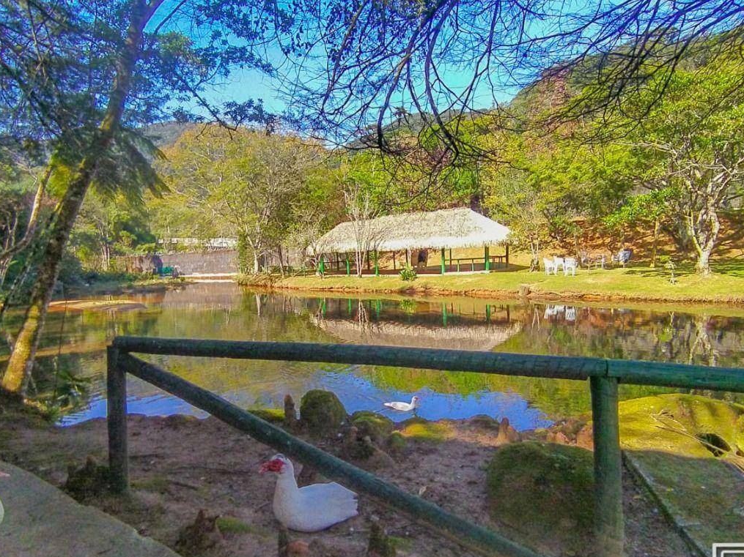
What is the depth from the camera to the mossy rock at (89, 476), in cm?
263.9
